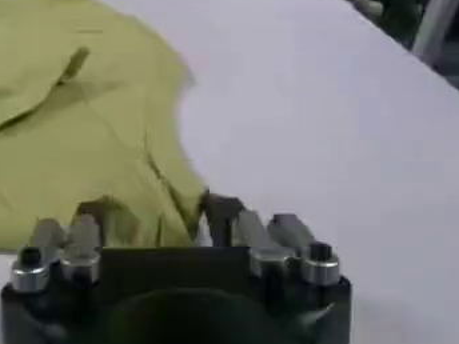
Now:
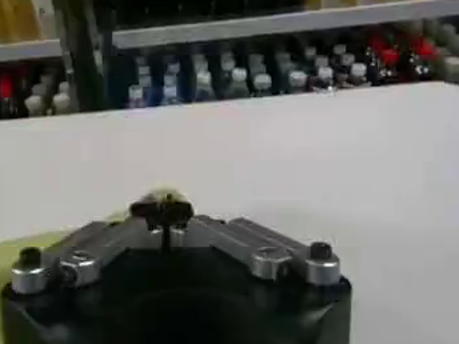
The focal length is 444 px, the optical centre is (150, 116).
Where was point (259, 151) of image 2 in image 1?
[153, 11]
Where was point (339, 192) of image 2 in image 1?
[210, 38]
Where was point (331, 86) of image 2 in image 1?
hidden
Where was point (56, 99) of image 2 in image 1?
out of view
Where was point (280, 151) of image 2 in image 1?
[171, 12]
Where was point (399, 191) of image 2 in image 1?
[257, 40]
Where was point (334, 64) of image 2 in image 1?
out of view
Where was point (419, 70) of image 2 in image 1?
hidden
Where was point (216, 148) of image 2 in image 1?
[117, 7]
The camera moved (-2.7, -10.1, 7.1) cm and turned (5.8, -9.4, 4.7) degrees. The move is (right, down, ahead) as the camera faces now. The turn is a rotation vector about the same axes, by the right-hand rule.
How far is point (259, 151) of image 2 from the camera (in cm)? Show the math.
Same point in image 1: (153, 11)
Lens distortion: small
With the camera's turn undone = (153, 11) rotated by (-5.8, 9.4, -4.7) degrees = (219, 54)
Parallax in y = 54 − 151 = -97 px
Pixels from centre = 54 − 116 = -62 px
Depth = (focal length × move down − pixels from centre × move ahead) ÷ parallax = (444 × (-10.1) − (-62) × 7.1) ÷ (-97) = (-4484.4 − (-440.2)) ÷ (-97) = -4044.2 ÷ (-97) = 41.7 cm
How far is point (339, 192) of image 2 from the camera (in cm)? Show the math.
Same point in image 1: (210, 38)
Lens distortion: small
With the camera's turn undone = (210, 38) rotated by (-5.8, 9.4, -4.7) degrees = (280, 74)
Parallax in y = 74 − 192 = -118 px
Pixels from centre = 74 − 116 = -42 px
Depth = (focal length × move down − pixels from centre × move ahead) ÷ parallax = (444 × (-10.1) − (-42) × 7.1) ÷ (-118) = (-4484.4 − (-298.2)) ÷ (-118) = -4186.2 ÷ (-118) = 35.5 cm
